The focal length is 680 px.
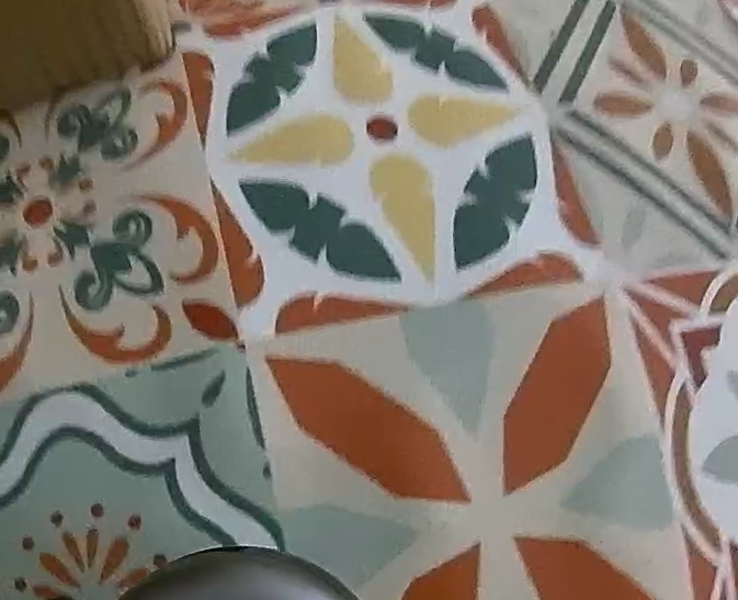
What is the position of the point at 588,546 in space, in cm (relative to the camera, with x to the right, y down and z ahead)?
(5.2, 5.2, 14.1)

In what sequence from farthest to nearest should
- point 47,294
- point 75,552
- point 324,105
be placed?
point 324,105
point 47,294
point 75,552

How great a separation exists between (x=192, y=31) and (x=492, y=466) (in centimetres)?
14.5

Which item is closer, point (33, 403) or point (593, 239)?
point (33, 403)

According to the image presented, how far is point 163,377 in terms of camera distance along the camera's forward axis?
0.149 metres

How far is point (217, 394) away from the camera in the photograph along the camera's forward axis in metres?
0.148

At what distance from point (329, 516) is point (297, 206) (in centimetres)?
7.4

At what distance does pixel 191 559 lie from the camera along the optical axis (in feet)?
0.323

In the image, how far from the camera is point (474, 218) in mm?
167

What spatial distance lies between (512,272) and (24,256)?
0.122 meters

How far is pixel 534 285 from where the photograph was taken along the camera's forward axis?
0.530 feet

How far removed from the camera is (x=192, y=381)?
0.489 feet

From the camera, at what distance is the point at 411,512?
142 mm

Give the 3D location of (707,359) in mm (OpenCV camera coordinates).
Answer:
(87, 10, 158)

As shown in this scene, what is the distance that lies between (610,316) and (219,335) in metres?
0.094

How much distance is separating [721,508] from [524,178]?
3.72 inches

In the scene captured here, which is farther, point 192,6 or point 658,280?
point 192,6

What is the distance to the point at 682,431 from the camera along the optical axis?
152mm

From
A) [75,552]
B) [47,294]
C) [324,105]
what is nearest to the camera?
[75,552]

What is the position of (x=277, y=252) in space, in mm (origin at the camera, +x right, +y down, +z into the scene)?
(-21, -11, 161)

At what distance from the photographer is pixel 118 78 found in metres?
0.179

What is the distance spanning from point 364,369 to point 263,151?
6.2 cm
